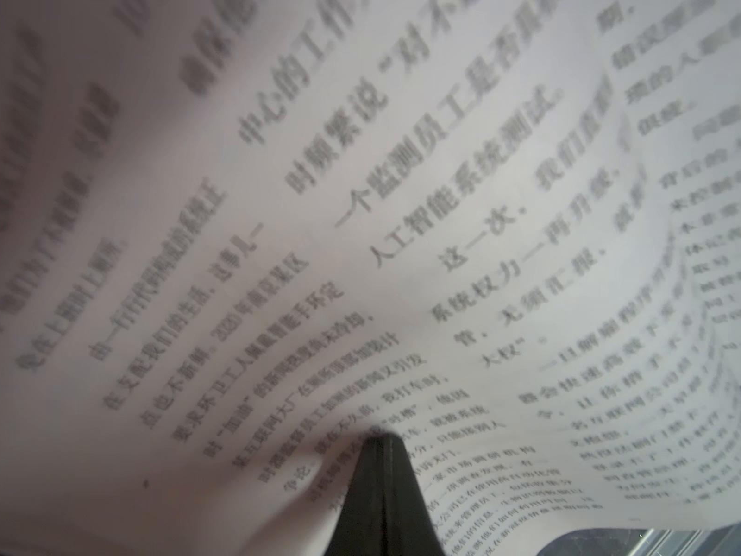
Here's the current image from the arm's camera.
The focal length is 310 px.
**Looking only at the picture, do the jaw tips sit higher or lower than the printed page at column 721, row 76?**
lower

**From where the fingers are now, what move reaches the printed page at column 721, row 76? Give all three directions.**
0.081 m right, 0.094 m up, 0.024 m forward

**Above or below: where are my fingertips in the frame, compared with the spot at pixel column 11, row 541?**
above

